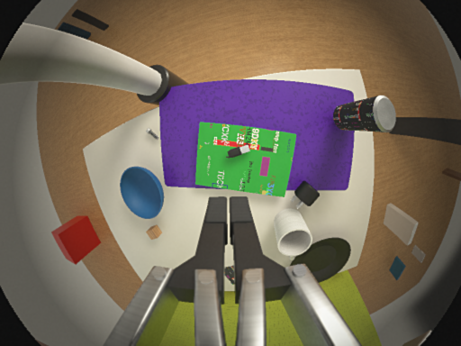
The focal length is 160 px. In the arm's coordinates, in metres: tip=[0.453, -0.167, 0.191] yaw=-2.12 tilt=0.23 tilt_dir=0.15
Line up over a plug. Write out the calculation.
Plug: pixel (238, 151)
Spot straight below the gripper: (245, 154)
Offset right in the image ≈ -0.013 m
Offset up in the image ≈ 0.007 m
Image right, in the arm's axes = (cos(yaw), sin(yaw)) = (cos(-2.12), sin(-2.12)) = (-0.522, -0.853)
Image up, in the arm's axes = (-sin(yaw), cos(yaw)) = (0.853, -0.522)
Move = offset right × image right + offset up × image up = -0.013 × (-0.522, -0.853) + 0.007 × (0.853, -0.522) = (0.013, 0.007) m
Target = tip + move = (0.453, -0.167) + (0.013, 0.007) = (0.466, -0.160) m
Distance to move = √(0.013² + 0.007²) = 0.015 m
Lined up already (within 0.02 m)? 0.015 < 0.02, so yes
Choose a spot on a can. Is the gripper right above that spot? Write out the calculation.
Can: pixel (366, 115)
Spot straight below the gripper: (245, 154)
Offset right in the image ≈ 0.179 m
Offset up in the image ≈ 0.078 m
Image right, in the arm's axes = (cos(yaw), sin(yaw)) = (cos(-2.12), sin(-2.12)) = (-0.522, -0.853)
Image up, in the arm's axes = (-sin(yaw), cos(yaw)) = (0.853, -0.522)
Move = offset right × image right + offset up × image up = 0.179 × (-0.522, -0.853) + 0.078 × (0.853, -0.522) = (-0.027, -0.193) m
Target = tip + move = (0.453, -0.167) + (-0.027, -0.193) = (0.426, -0.360) m
Distance to move = √((-0.027)² + (-0.193)²) = 0.195 m
Lined up (within 0.02 m)? 0.195 ≥ 0.02, so no
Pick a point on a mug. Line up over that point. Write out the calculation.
Mug: pixel (293, 239)
Spot straight below the gripper: (245, 154)
Offset right in the image ≈ 0.112 m
Offset up in the image ≈ -0.177 m
Image right, in the arm's axes = (cos(yaw), sin(yaw)) = (cos(-2.12), sin(-2.12)) = (-0.522, -0.853)
Image up, in the arm's axes = (-sin(yaw), cos(yaw)) = (0.853, -0.522)
Move = offset right × image right + offset up × image up = 0.112 × (-0.522, -0.853) + (-0.177) × (0.853, -0.522) = (-0.209, -0.003) m
Target = tip + move = (0.453, -0.167) + (-0.209, -0.003) = (0.244, -0.170) m
Distance to move = √((-0.209)² + (-0.003)²) = 0.209 m
Lined up already (within 0.02 m)? 0.209 ≥ 0.02, so no
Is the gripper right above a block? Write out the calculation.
Block: pixel (154, 232)
Spot straight below the gripper: (245, 154)
Offset right in the image ≈ -0.229 m
Offset up in the image ≈ -0.198 m
Image right, in the arm's axes = (cos(yaw), sin(yaw)) = (cos(-2.12), sin(-2.12)) = (-0.522, -0.853)
Image up, in the arm's axes = (-sin(yaw), cos(yaw)) = (0.853, -0.522)
Move = offset right × image right + offset up × image up = -0.229 × (-0.522, -0.853) + (-0.198) × (0.853, -0.522) = (-0.049, 0.299) m
Target = tip + move = (0.453, -0.167) + (-0.049, 0.299) = (0.404, 0.132) m
Distance to move = √((-0.049)² + 0.299²) = 0.303 m
Lined up (within 0.02 m)? 0.303 ≥ 0.02, so no
